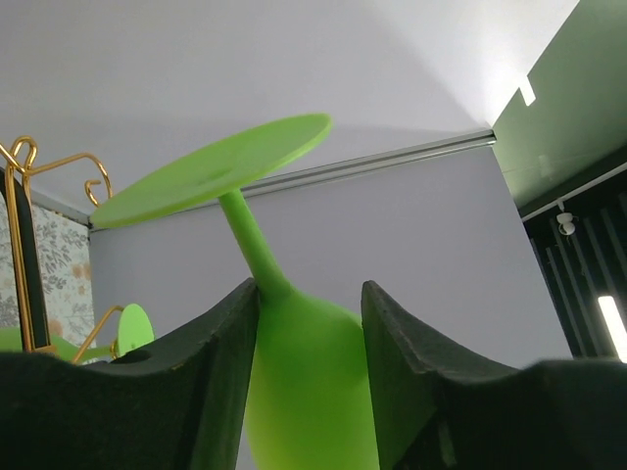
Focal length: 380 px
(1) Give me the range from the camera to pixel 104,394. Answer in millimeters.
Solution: 45
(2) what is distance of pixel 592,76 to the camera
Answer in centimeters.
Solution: 146.9
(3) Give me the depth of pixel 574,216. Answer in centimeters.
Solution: 246.5
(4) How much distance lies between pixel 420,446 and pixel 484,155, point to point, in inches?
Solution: 37.4
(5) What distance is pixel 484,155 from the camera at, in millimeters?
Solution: 904
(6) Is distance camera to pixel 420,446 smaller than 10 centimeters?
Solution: yes
